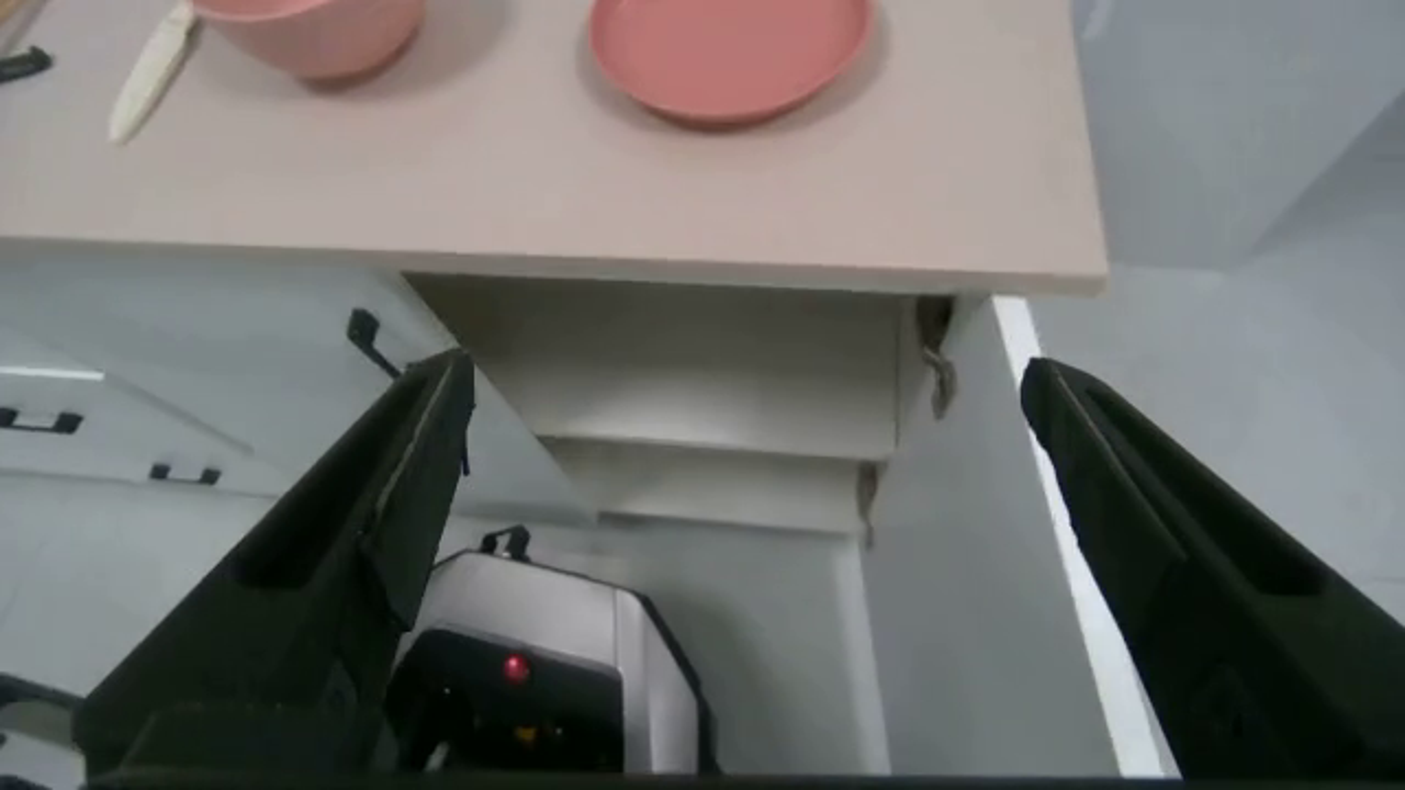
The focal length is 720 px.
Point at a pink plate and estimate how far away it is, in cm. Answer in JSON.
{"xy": [718, 62], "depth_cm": 41.9}
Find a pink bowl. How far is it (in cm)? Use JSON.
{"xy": [323, 40], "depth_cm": 42.3}
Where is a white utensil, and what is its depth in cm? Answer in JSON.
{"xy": [163, 55], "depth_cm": 46.5}
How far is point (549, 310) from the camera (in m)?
0.793
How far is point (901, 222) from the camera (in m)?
0.366
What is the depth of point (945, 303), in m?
0.460
